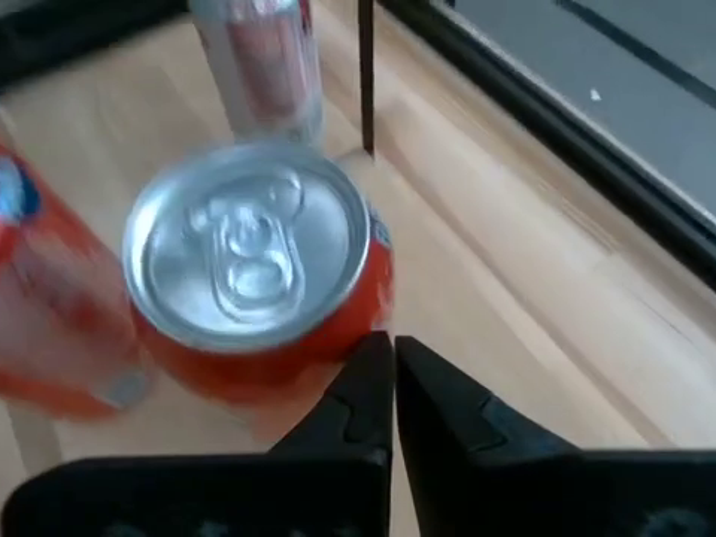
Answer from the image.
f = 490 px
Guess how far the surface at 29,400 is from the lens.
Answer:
6.6 inches or so.
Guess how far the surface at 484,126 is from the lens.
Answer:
13.6 inches or so.
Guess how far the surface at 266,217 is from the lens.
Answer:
4.5 inches or so.
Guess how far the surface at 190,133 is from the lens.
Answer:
13.9 inches or so.
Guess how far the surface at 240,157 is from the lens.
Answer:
4.7 inches or so.
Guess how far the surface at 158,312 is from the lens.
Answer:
4.1 inches or so.
